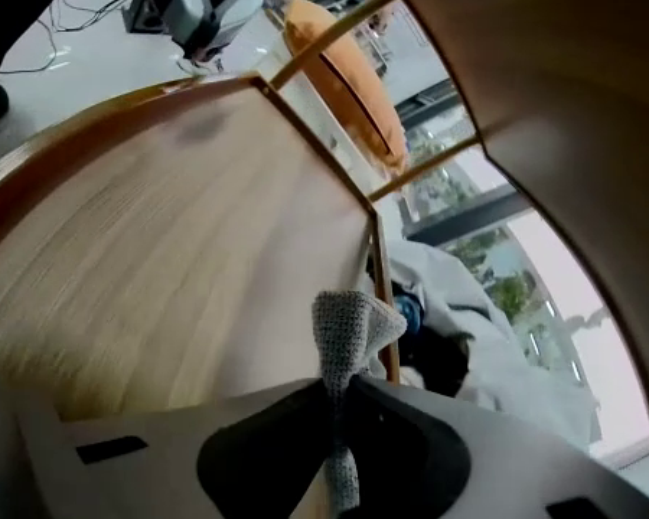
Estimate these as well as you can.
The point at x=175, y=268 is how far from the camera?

10.8 centimetres

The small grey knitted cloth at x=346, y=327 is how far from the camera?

9.8 centimetres

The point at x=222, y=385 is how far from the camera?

10.3 centimetres

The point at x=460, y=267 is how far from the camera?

44.3 centimetres

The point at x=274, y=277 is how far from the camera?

16.8 centimetres

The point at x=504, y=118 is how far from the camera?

16.1 centimetres

